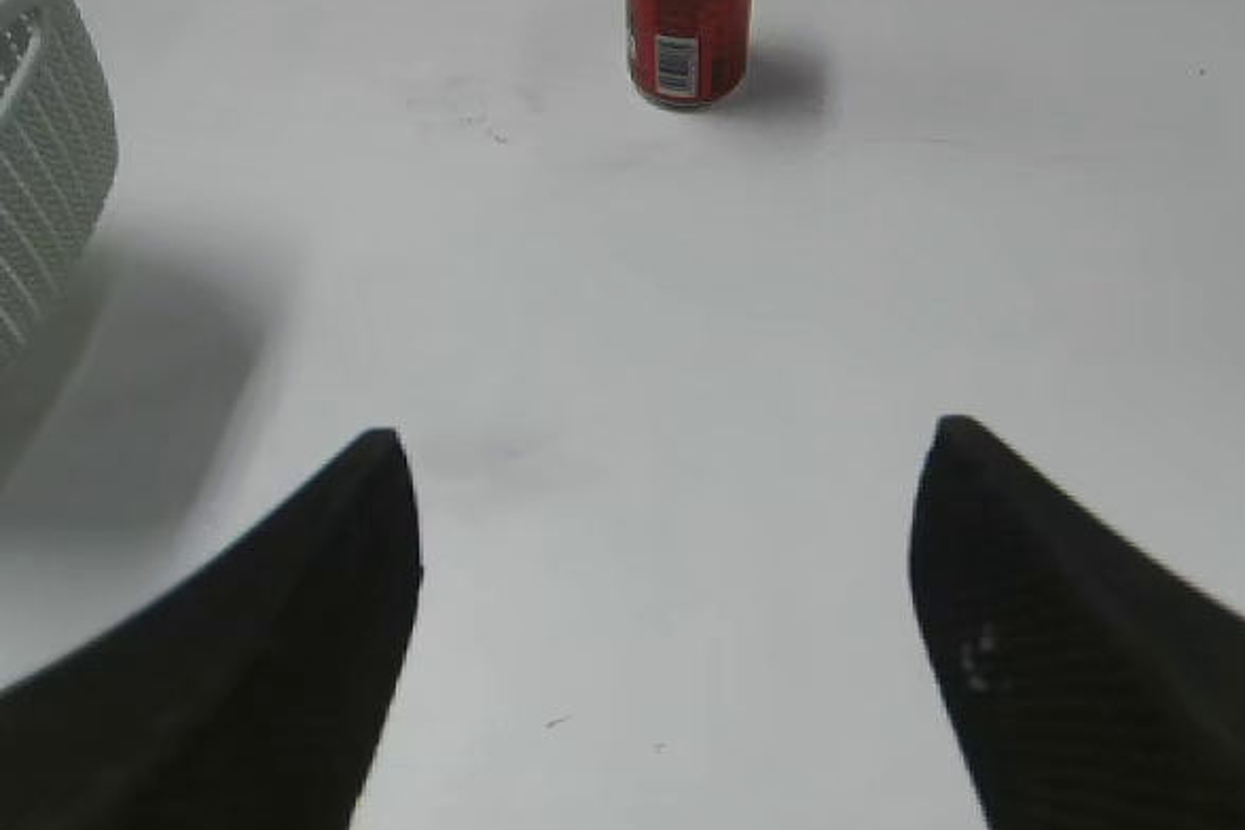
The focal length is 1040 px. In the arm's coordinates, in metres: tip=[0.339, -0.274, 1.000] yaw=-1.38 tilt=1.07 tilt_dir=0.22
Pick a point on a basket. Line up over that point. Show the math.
Basket: pixel (43, 166)
Going straight down, the gripper lands: below the picture
Gap right in the picture ≈ -0.187 m
Gap up in the picture ≈ 0.166 m
Picture right, in the arm's axes = (cos(yaw), sin(yaw)) = (cos(-1.38), sin(-1.38)) = (0.190, -0.982)
Picture up, in the arm's axes = (-sin(yaw), cos(yaw)) = (0.982, 0.190)
Move = gap right × picture right + gap up × picture up = -0.187 × (0.190, -0.982) + 0.166 × (0.982, 0.190) = (0.127, 0.215) m
Goal = tip + move = (0.339, -0.274) + (0.127, 0.215) = (0.466, -0.059) m
Length of the move = √(0.127² + 0.215²) = 0.250 m
Lined up already (within 0.02 m)? 0.250 ≥ 0.02, so no
